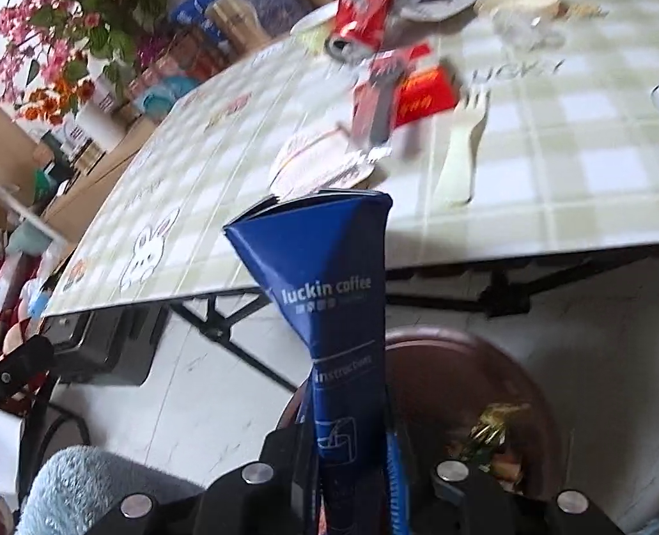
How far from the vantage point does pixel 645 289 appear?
522mm

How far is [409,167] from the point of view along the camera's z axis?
23.9cm

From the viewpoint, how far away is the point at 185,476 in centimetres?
81.2

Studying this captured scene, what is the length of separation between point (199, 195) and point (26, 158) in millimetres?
1891

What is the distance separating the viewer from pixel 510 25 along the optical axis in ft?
0.856

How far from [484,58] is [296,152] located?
177mm

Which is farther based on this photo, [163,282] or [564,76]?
[163,282]

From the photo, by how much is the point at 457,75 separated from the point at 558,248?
0.193m

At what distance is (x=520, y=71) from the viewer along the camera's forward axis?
24.6cm

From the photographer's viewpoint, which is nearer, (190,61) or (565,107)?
(565,107)

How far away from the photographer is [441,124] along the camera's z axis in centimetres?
25.0

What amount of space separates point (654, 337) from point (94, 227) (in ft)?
3.111

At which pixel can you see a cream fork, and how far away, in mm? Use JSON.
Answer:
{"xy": [463, 155], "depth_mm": 220}

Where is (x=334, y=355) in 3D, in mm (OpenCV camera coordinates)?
(1, 19, 86)

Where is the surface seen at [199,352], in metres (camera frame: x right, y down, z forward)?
(-0.362, 0.229, 1.033)

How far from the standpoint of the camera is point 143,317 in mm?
1140

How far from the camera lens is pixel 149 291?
0.327 metres

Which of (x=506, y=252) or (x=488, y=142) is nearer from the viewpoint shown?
(x=506, y=252)

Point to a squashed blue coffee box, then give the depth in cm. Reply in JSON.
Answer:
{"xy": [332, 302], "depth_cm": 8.4}
